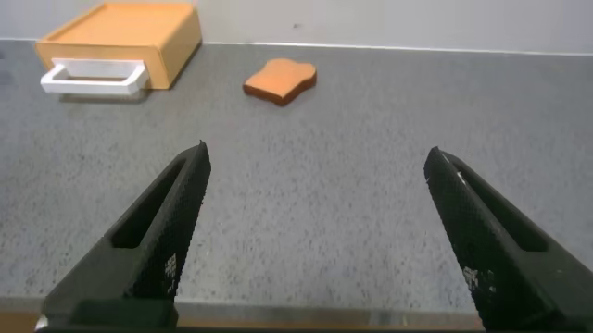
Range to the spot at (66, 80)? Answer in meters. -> about 0.488 m
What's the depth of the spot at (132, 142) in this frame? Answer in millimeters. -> about 411 mm
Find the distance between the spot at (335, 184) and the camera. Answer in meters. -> about 0.358 m
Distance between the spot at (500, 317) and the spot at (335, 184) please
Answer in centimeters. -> about 28.3 cm
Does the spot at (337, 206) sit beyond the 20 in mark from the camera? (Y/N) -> N
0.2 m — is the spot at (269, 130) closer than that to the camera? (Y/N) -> N
